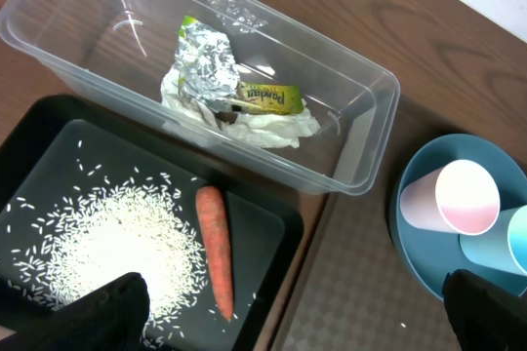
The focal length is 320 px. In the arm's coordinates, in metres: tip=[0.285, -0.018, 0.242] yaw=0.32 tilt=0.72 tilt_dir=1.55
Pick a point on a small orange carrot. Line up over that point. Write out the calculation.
Small orange carrot: pixel (210, 205)
Where the gripper would land: (227, 258)
Gap right in the picture ≈ -0.019 m
Gap up in the picture ≈ 0.051 m
Picture right, in the arm's axes = (cos(yaw), sin(yaw)) = (cos(0.32), sin(0.32)) = (0.949, 0.315)
Picture up, in the arm's axes = (-sin(yaw), cos(yaw)) = (-0.315, 0.949)
Move = gap right × picture right + gap up × picture up = -0.019 × (0.949, 0.315) + 0.051 × (-0.315, 0.949) = (-0.034, 0.042) m
Target = tip + move = (0.285, -0.018) + (-0.034, 0.042) = (0.251, 0.024) m
Length of the move = √((-0.034)² + 0.042²) = 0.054 m
Lined up before moving (within 0.02 m)? 0.054 ≥ 0.02, so no
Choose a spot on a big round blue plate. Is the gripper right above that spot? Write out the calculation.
Big round blue plate: pixel (429, 249)
Where the gripper would land: (227, 258)
Gap right in the picture ≈ 0.244 m
Gap up in the picture ≈ 0.010 m
Picture right, in the arm's axes = (cos(yaw), sin(yaw)) = (cos(0.32), sin(0.32)) = (0.949, 0.315)
Picture up, in the arm's axes = (-sin(yaw), cos(yaw)) = (-0.315, 0.949)
Move = gap right × picture right + gap up × picture up = 0.244 × (0.949, 0.315) + 0.010 × (-0.315, 0.949) = (0.228, 0.086) m
Target = tip + move = (0.285, -0.018) + (0.228, 0.086) = (0.513, 0.068) m
Length of the move = √(0.228² + 0.086²) = 0.244 m
Lined up (within 0.02 m)? 0.244 ≥ 0.02, so no
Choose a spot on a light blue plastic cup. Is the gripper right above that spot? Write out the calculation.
Light blue plastic cup: pixel (520, 228)
Where the gripper would land: (227, 258)
Gap right in the picture ≈ 0.321 m
Gap up in the picture ≈ 0.033 m
Picture right, in the arm's axes = (cos(yaw), sin(yaw)) = (cos(0.32), sin(0.32)) = (0.949, 0.315)
Picture up, in the arm's axes = (-sin(yaw), cos(yaw)) = (-0.315, 0.949)
Move = gap right × picture right + gap up × picture up = 0.321 × (0.949, 0.315) + 0.033 × (-0.315, 0.949) = (0.294, 0.132) m
Target = tip + move = (0.285, -0.018) + (0.294, 0.132) = (0.579, 0.114) m
Length of the move = √(0.294² + 0.132²) = 0.322 m
Lined up (within 0.02 m)? 0.322 ≥ 0.02, so no
